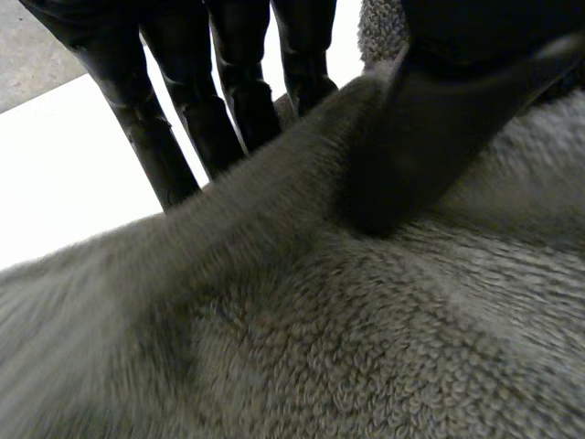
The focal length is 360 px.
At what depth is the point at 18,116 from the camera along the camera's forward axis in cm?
45.0

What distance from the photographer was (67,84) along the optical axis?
51.4 centimetres

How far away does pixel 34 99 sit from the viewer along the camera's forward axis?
1.635 ft

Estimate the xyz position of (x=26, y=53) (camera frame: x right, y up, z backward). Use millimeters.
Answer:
(-365, 231, -486)

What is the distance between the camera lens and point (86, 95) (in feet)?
1.46

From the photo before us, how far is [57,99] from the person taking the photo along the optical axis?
46.6 centimetres

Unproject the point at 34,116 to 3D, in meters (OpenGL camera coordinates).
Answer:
(-0.314, 0.128, -0.431)

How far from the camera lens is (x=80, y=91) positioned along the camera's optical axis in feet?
1.53

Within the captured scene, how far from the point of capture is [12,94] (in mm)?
493

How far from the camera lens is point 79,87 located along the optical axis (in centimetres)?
48.3

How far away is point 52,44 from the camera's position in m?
0.50
